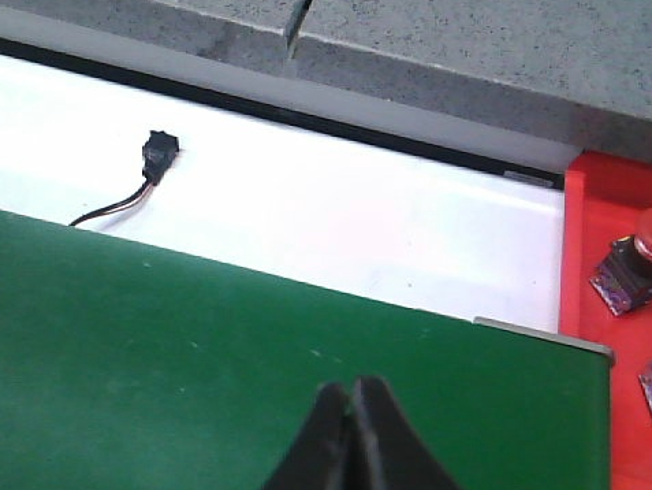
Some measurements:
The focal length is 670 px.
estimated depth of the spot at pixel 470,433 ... 33 cm
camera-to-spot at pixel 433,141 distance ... 52 cm
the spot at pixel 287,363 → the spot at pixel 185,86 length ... 29 cm
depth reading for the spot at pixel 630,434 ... 40 cm
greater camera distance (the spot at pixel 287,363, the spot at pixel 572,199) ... the spot at pixel 572,199
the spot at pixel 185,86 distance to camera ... 55 cm
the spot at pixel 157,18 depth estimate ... 47 cm
